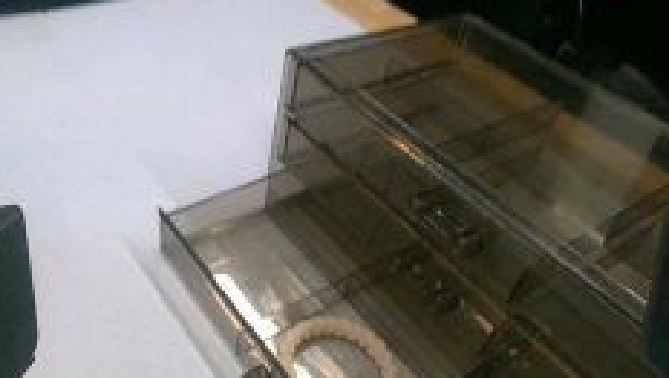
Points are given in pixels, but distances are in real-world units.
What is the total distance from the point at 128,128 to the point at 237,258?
0.138 meters

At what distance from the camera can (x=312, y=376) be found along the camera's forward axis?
0.285 m

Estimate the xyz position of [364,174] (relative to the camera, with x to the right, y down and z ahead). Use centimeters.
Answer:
(1.3, -0.7, 29.1)

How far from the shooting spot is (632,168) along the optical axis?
1.046ft

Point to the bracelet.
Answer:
[344,365]

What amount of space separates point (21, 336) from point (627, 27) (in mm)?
1850

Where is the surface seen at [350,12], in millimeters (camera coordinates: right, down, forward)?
(14, -182, 653)

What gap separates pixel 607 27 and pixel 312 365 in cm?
168.4

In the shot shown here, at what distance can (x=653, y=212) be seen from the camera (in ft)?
1.003

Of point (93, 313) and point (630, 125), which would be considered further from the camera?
point (630, 125)

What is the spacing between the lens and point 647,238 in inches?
12.11

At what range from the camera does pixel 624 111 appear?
0.322 m

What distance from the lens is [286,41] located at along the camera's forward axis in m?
0.542

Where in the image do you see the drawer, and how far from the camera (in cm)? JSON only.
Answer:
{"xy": [237, 258], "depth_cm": 33.1}

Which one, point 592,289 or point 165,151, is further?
point 165,151

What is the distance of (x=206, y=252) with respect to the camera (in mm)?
329

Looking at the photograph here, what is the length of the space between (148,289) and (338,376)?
0.337ft

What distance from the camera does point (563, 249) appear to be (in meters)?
0.225

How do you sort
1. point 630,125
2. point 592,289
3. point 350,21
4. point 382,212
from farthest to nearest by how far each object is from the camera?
1. point 350,21
2. point 630,125
3. point 382,212
4. point 592,289
